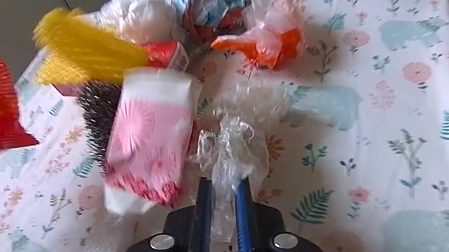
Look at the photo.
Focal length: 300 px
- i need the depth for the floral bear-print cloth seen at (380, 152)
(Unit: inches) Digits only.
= 6.4
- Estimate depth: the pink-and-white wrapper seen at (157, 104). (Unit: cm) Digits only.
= 16.2
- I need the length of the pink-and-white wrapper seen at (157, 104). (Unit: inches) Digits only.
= 3.3
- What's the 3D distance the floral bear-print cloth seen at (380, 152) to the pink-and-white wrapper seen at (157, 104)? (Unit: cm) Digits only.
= 13.6
